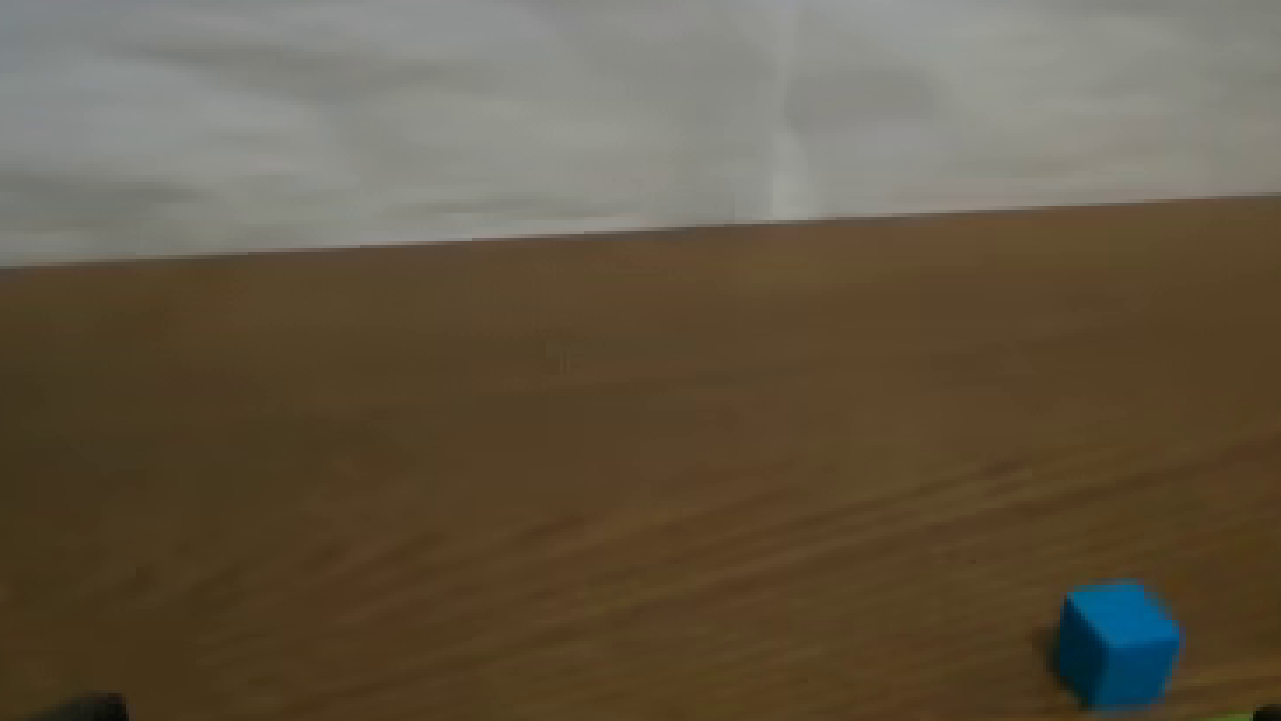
(1) I'd like to know the width of the blue cube. In cm, please. Reply in plain English.
Solution: Something like 3.5 centimetres.
(2) From where this photo was taken, how far away is the blue cube? In cm, please. Reply in plain English.
Solution: Somewhere near 34.3 centimetres.
